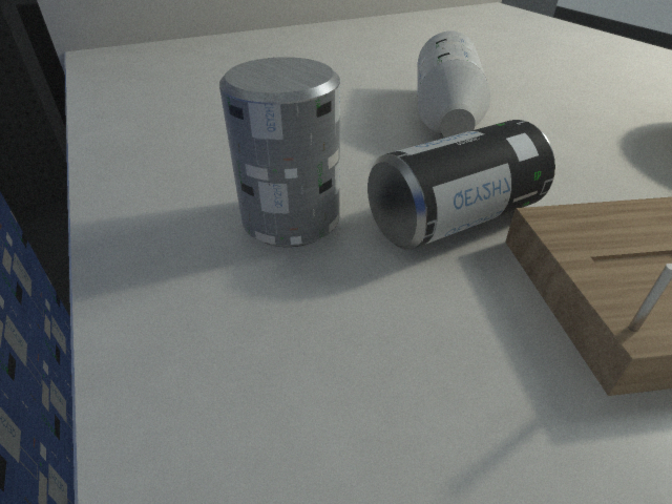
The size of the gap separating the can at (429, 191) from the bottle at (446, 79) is 3.6cm.
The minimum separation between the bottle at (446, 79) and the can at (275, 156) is 12.2cm.
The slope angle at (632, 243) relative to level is 0°.
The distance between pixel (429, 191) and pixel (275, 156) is 9.6cm.
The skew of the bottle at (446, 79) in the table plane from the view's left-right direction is 82°.
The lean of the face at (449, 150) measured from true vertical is 81°.
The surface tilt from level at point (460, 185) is 54°.
